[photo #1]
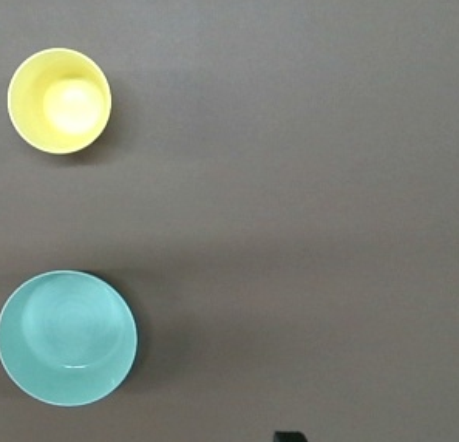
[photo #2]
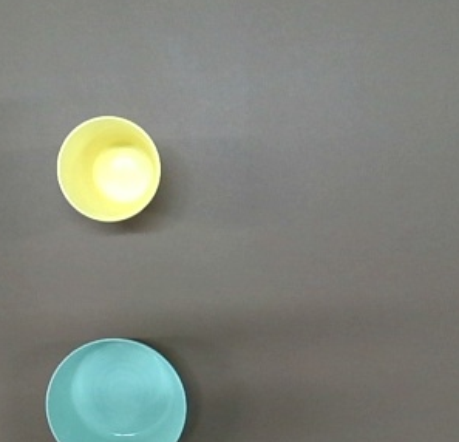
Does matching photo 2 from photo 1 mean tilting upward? yes
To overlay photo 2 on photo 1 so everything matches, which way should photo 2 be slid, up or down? up
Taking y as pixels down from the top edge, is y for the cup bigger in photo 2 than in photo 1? yes
